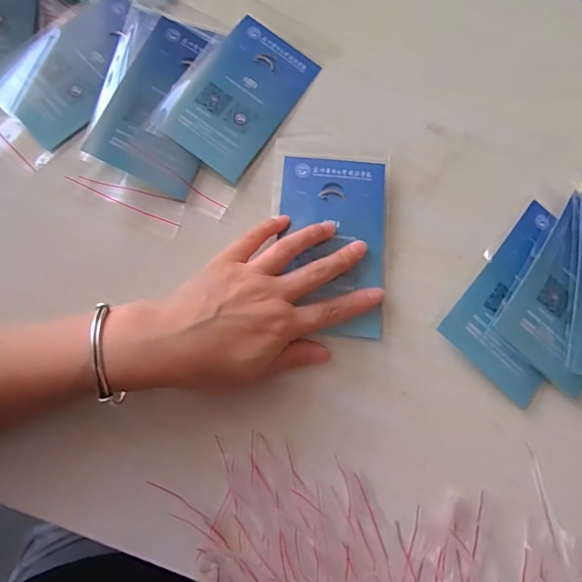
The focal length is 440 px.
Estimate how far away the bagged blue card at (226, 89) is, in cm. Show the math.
Endpoints: (279, 36), (191, 154)
True size: about 12.3 cm
Apparent size = sqrt((279 - 191)^2 + (154 - 36)^2) = 147 px
Distance = focal length * true size / apparent size = 440 * 12.3 / 147 = 36.8 cm
